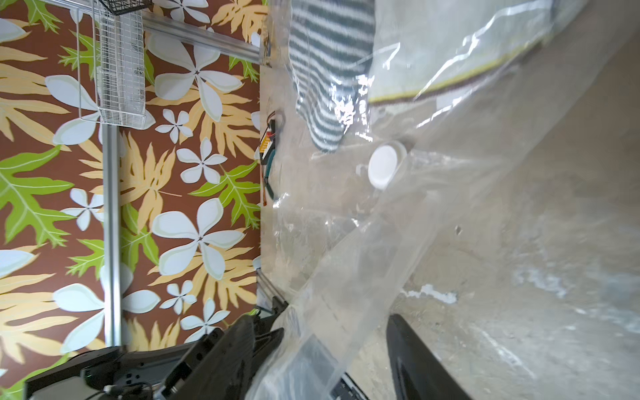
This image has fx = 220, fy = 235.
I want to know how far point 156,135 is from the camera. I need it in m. 0.673
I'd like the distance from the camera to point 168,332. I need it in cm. 70.5
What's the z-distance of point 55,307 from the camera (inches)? 22.5
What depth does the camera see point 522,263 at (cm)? 17.4
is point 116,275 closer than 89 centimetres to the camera yes
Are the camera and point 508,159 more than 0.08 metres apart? yes
